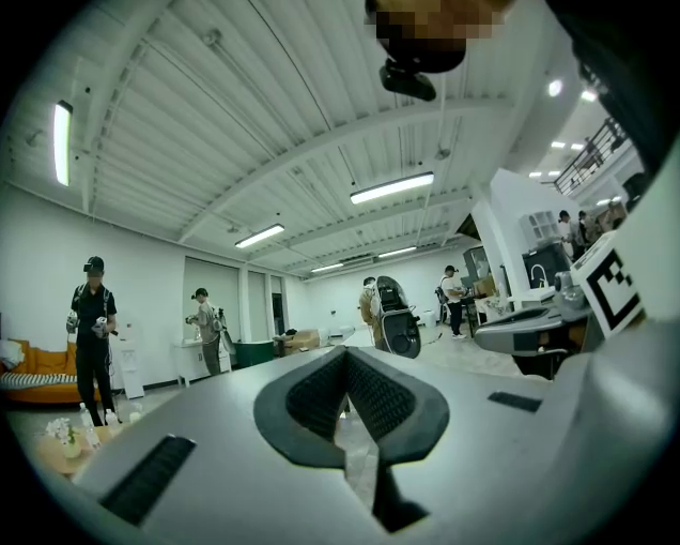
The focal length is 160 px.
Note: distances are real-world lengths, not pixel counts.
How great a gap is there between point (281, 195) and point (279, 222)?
750 mm

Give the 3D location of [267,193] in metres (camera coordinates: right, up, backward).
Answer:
(-1.028, 1.121, -2.050)

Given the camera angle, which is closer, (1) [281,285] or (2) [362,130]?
(2) [362,130]

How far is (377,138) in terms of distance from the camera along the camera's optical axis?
57.26 inches

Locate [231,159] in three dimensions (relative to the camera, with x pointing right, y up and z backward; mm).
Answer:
(-1206, 1248, -1369)

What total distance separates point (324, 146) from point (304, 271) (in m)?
4.139

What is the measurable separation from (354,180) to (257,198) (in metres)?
1.440

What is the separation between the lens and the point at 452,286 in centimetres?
309.9

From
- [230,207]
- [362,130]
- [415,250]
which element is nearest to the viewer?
[362,130]

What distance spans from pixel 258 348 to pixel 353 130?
4.047 metres

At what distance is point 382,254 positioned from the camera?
4624 millimetres

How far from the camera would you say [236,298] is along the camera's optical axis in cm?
371.6

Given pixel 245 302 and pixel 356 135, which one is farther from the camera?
pixel 245 302

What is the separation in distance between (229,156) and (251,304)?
146.75 inches

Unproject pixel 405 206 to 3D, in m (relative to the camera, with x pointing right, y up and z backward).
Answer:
(1.224, 1.238, -2.756)

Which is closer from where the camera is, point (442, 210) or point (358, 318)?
point (442, 210)

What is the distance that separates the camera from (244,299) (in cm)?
380.2

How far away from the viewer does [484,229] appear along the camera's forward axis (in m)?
2.442

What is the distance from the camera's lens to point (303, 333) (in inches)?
160.53

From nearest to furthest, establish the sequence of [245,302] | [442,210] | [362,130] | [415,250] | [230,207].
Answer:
[362,130] < [230,207] < [442,210] < [245,302] < [415,250]

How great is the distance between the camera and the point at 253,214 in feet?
8.070

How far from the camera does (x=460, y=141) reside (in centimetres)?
140.5

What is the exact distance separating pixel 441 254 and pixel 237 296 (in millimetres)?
5917
